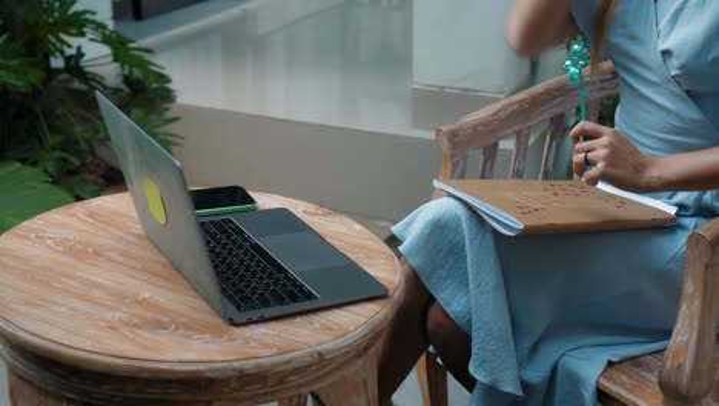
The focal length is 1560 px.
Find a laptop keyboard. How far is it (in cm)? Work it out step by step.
Pixel: (249, 269)
Edges: (200, 226), (291, 303)
Apparent size = sqrt((291 - 200)**2 + (303 - 226)**2) = 119 px
Actual size ~ 12.8 cm
Depth = focal length * actual size / apparent size = 1560 * 12.8 / 119 = 167.8 cm
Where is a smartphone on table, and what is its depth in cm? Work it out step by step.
Pixel: (221, 200)
Edges: (192, 200), (254, 200)
Apparent size = 254 - 192 = 62 px
Actual size ~ 7.4 cm
Depth = focal length * actual size / apparent size = 1560 * 7.4 / 62 = 186.2 cm
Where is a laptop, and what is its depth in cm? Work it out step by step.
Pixel: (234, 240)
Edges: (96, 93), (378, 296)
Apparent size = sqrt((378 - 96)**2 + (296 - 93)**2) = 347 px
Actual size ~ 37.2 cm
Depth = focal length * actual size / apparent size = 1560 * 37.2 / 347 = 167.2 cm
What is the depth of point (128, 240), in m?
1.77
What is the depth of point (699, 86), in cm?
183.3
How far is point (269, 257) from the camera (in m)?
1.72
